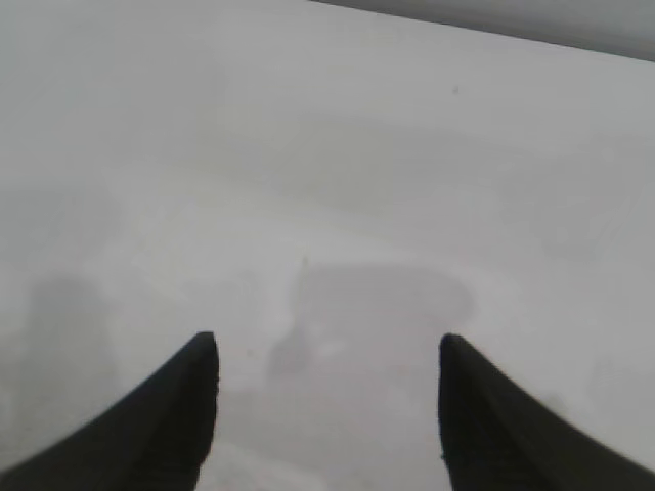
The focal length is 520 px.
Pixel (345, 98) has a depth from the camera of 12.2 inches.
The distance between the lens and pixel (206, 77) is 12.6 inches.
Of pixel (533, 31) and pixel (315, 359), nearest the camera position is pixel (315, 359).
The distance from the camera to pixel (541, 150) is 11.5 inches.
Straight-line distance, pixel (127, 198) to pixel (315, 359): 5.6 inches.
